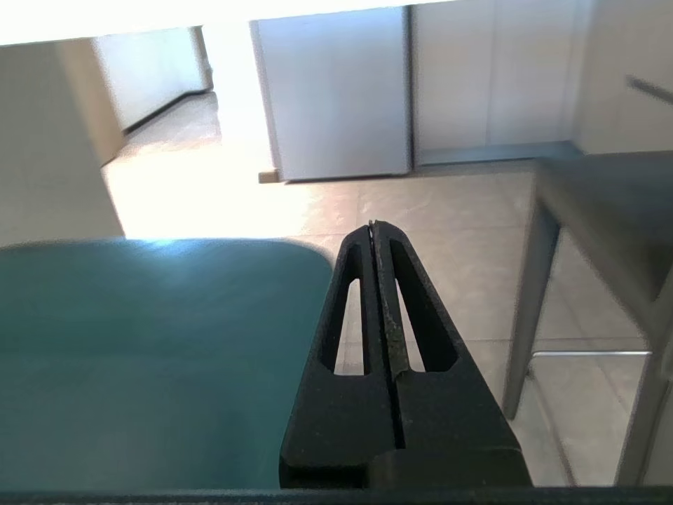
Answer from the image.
In terms of distance to the camera, between point (570, 447) and point (473, 204) the larger belongs to point (473, 204).
The distance from the camera to point (403, 214) is 5.9 ft.
Point (41, 71) has a depth from the camera of 2.7 ft.
In this photo, of point (490, 301) and point (149, 120), the more distant one is point (149, 120).
